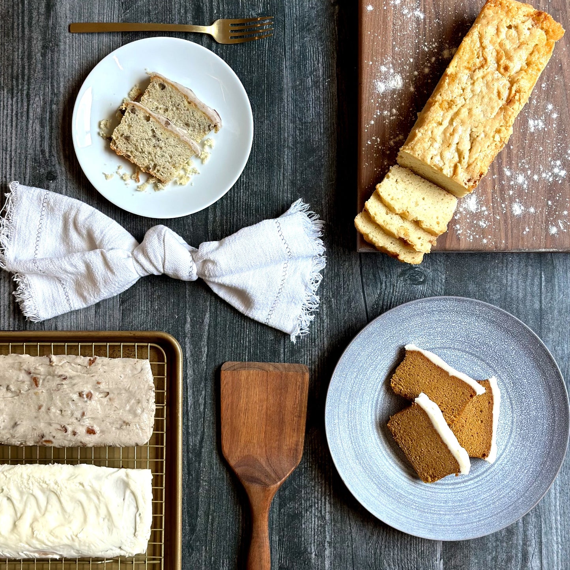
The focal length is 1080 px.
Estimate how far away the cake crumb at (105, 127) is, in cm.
112.8
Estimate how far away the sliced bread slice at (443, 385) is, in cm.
112.4
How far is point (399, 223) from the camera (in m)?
1.09
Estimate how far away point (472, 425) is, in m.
1.12
